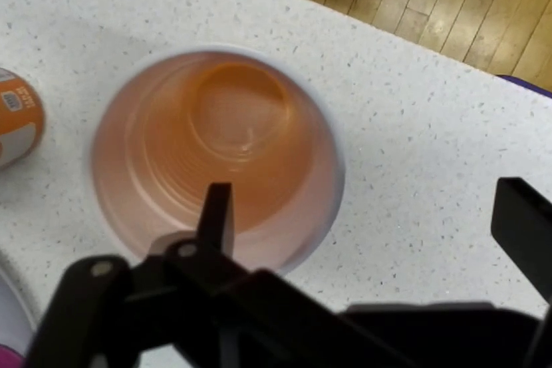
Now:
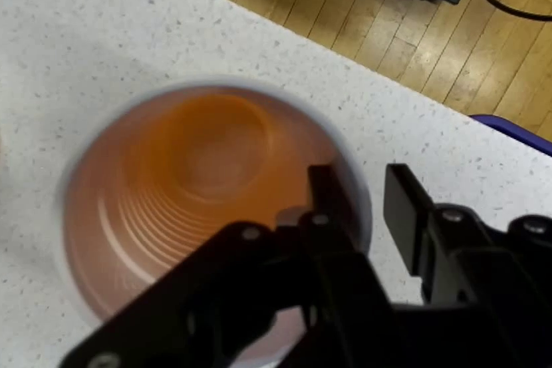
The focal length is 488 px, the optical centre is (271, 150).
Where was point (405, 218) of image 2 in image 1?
on the gripper
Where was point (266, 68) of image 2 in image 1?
[279, 32]
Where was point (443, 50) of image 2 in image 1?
[456, 18]
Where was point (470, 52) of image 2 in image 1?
[483, 18]
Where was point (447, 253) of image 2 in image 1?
on the gripper
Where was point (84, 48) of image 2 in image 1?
[114, 26]
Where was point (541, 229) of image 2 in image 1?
on the gripper
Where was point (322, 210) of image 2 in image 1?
on the gripper
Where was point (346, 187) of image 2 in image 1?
moved
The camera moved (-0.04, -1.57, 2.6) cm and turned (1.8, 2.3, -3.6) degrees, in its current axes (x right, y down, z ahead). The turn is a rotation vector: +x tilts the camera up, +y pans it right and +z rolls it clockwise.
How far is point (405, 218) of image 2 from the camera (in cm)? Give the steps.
Same point in image 1: it moves with the camera, so can't triangulate
Depth ≈ 14.7 cm
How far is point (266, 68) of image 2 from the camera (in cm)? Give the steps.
Same point in image 1: (279, 32)
Lens distortion: small
Without the rotation = (279, 32) rotated by (-1.8, -2.3, 3.6) degrees = (266, 48)
Parallax in y = 48 - 68 = -20 px
Pixels from centre = 48 - 150 = -102 px
Depth = (focal length × move down - pixels from centre × move ahead) / parallax = (488 × (-1.57) - (-102) × 2.6) / (-20) = (-766.16 - (-265.2)) / (-20) = -500.96 / (-20) = 25.0 cm
